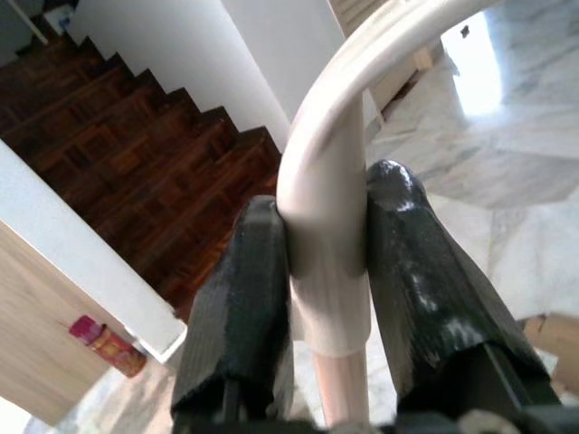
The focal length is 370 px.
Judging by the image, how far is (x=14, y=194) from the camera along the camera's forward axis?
0.986 m

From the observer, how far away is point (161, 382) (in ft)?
4.391

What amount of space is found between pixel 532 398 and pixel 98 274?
4.049ft

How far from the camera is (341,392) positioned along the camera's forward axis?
0.121 m

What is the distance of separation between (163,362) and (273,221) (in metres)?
1.385

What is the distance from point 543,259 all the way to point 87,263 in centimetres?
127.4

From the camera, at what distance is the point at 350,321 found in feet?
0.334

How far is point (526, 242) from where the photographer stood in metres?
1.002

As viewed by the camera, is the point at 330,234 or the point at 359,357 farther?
the point at 359,357

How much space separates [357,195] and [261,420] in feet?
0.207

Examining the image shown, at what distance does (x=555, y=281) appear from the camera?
887mm

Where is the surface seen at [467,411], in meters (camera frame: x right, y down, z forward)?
(0.042, 0.048, 0.087)

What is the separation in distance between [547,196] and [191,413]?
127.7 centimetres

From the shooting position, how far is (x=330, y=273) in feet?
0.292

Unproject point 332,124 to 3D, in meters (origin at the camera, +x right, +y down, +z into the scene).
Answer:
(0.008, -0.016, 0.066)

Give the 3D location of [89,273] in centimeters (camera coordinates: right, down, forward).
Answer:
(-60.7, 18.9, 110.6)

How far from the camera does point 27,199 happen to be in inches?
39.54

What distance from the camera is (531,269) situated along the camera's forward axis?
3.076 feet

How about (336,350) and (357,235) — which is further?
(336,350)

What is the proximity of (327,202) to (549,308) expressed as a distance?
1.004m
